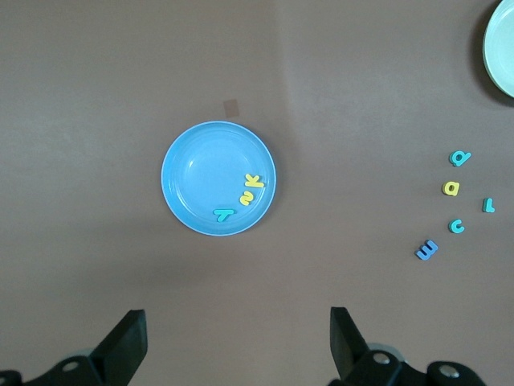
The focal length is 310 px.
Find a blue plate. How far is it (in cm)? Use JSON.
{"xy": [218, 176], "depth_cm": 55.4}
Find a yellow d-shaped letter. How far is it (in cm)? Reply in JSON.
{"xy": [450, 188], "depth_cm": 56.1}
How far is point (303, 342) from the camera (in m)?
0.599
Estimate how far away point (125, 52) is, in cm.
53.1
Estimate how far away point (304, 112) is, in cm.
54.5
